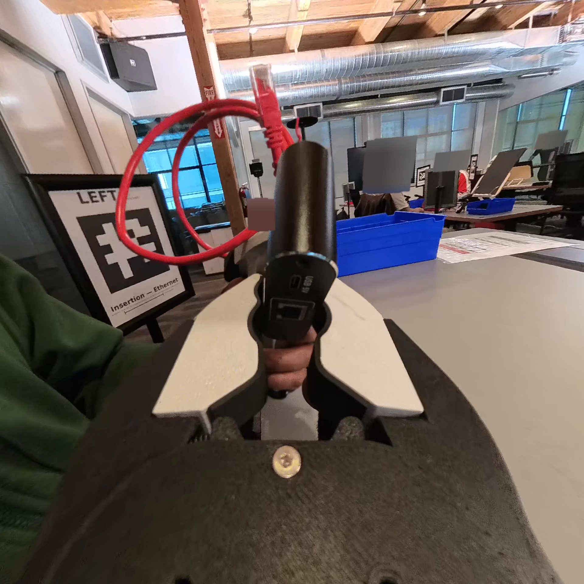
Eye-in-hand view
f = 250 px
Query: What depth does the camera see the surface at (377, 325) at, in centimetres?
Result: about 9.1 centimetres
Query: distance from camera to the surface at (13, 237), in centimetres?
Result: about 159.3 centimetres
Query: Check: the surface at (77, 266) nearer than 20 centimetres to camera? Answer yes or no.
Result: no
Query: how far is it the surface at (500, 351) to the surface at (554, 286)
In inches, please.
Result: about 9.2 inches
